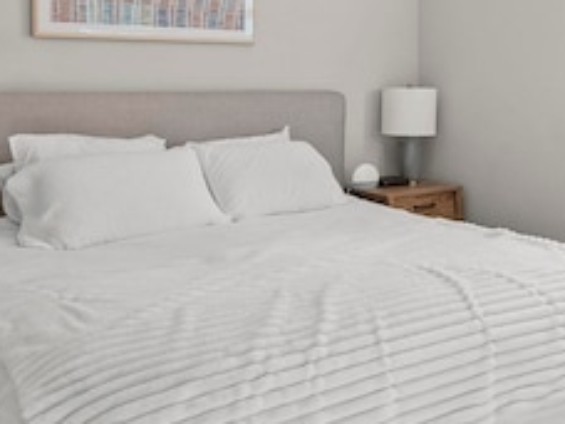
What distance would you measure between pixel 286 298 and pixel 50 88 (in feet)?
6.69

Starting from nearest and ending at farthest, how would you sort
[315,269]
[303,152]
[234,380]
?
[234,380] → [315,269] → [303,152]

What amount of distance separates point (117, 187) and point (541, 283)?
1631mm

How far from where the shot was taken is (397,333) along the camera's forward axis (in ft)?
5.71

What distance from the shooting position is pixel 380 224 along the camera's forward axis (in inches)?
117

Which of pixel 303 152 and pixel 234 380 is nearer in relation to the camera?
pixel 234 380

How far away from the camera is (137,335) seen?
5.65 ft

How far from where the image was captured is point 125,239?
9.38 feet

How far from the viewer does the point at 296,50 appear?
4057mm

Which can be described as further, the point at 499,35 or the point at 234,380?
the point at 499,35

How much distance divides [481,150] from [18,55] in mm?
2357

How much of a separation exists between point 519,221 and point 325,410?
2575 millimetres

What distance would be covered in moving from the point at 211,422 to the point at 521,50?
114 inches

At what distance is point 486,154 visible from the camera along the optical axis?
4037 mm

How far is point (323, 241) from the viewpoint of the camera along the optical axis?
266 centimetres

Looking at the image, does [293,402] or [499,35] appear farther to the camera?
[499,35]

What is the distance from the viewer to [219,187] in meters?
3.29

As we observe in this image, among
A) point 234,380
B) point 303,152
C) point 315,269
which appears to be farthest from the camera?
point 303,152

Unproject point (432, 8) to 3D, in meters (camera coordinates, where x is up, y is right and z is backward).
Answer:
(1.21, 0.90, -4.32)

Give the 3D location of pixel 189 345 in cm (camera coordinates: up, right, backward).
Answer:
(-27, -18, -165)

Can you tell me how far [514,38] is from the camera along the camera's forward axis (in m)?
3.77

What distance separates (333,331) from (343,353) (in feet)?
0.22

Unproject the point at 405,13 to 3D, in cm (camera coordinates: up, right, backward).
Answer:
(120, 75, -440)
